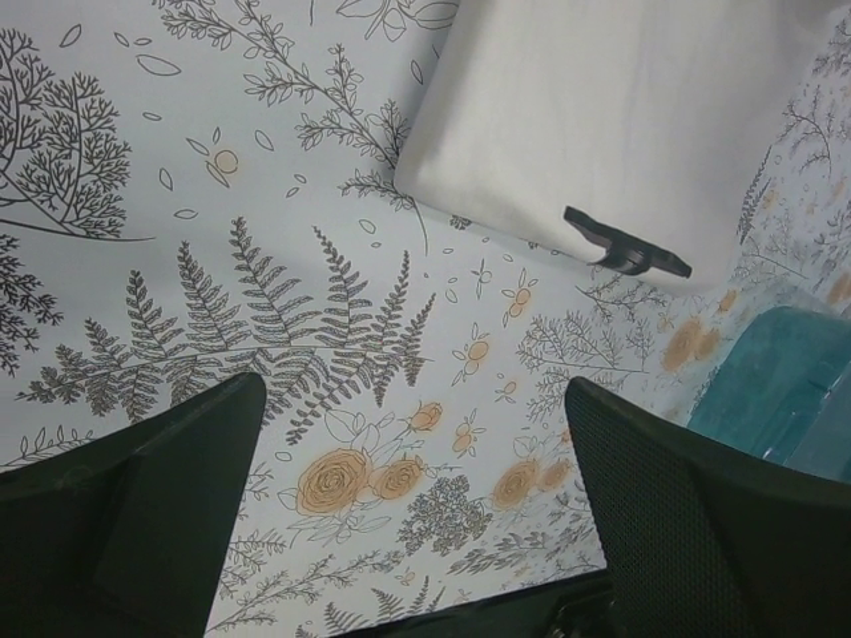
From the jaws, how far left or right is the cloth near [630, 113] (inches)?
3.9 to the right
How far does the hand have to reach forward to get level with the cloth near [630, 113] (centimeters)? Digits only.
14.5
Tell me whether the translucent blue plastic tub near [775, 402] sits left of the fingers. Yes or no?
No.
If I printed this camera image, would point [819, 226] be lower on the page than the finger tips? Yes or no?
No.
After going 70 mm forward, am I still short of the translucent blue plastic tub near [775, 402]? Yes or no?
Yes.
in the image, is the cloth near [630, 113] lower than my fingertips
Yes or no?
No.
